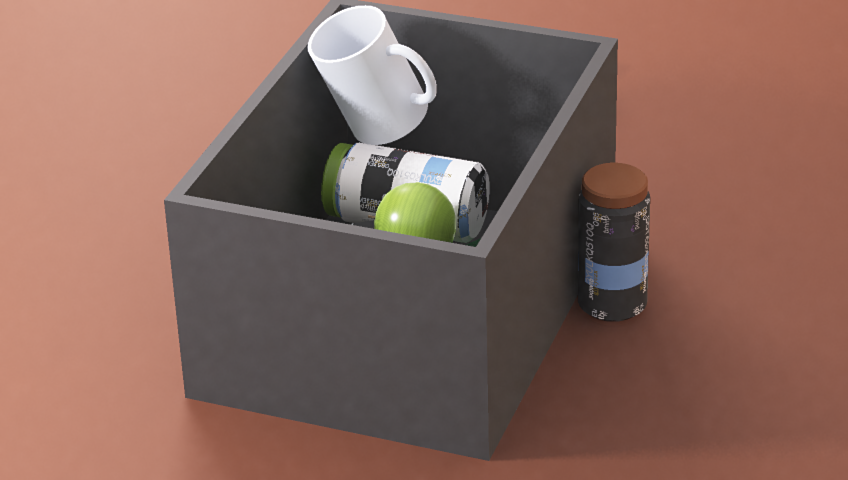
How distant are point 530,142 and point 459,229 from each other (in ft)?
0.508

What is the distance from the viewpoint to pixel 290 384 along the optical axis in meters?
2.123

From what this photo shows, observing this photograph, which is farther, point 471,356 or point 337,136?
point 337,136

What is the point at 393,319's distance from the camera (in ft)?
6.689

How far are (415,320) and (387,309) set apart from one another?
0.087 ft

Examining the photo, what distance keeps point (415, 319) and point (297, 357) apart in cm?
13.4

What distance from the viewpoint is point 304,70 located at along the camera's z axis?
90.16 inches

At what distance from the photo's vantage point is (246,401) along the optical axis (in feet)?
7.068

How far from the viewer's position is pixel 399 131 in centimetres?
229.8

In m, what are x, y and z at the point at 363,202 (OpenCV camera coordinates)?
(-0.059, -0.037, 2.283)

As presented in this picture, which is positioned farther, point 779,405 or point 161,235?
point 161,235

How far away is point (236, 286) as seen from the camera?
2.082 metres

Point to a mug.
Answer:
[371,75]

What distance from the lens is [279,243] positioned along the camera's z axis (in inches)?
80.22

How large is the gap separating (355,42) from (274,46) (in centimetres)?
43.4

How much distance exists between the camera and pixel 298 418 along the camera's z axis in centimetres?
214.3

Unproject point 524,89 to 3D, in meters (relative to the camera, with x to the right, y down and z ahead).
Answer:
(0.101, -0.150, 2.331)
